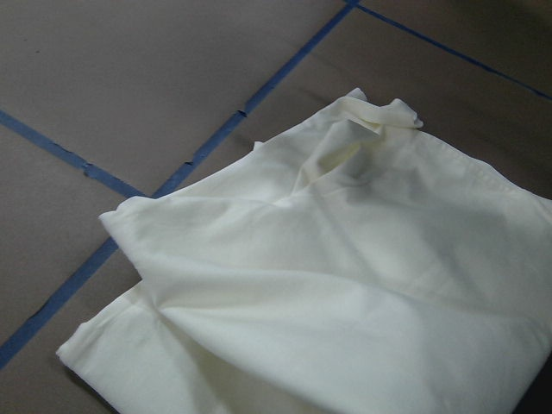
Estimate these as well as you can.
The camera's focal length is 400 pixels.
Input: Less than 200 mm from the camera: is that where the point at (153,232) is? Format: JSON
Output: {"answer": false}
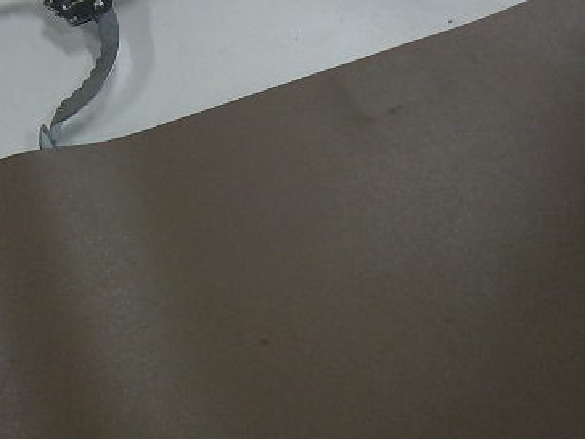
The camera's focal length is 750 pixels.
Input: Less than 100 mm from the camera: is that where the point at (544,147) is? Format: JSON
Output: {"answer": false}
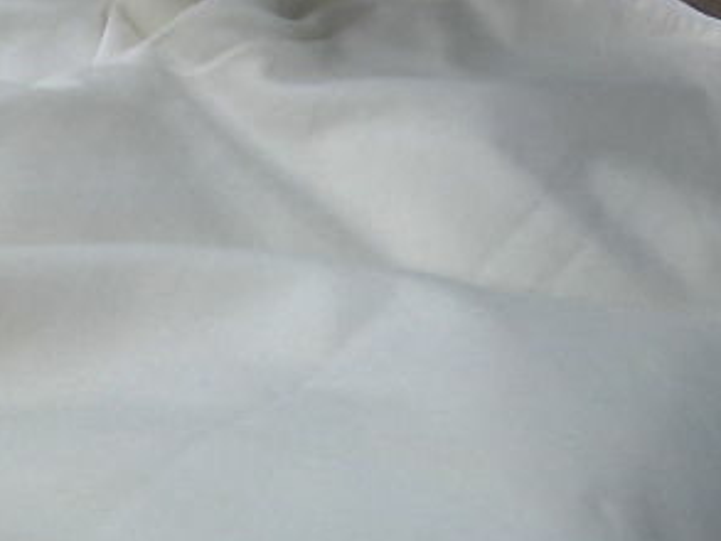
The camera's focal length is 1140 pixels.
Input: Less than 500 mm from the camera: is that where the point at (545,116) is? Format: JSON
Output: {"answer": true}
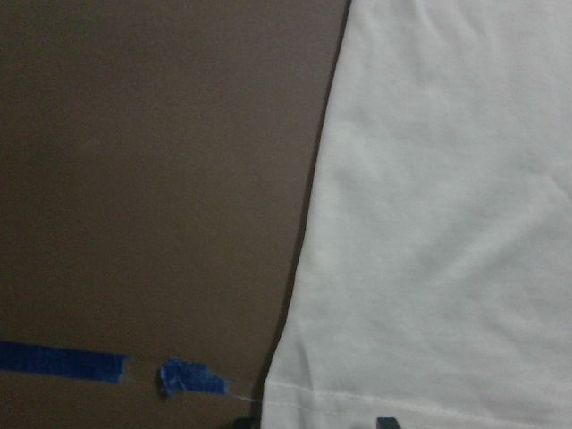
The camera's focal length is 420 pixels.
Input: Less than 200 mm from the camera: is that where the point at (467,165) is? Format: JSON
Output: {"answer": true}
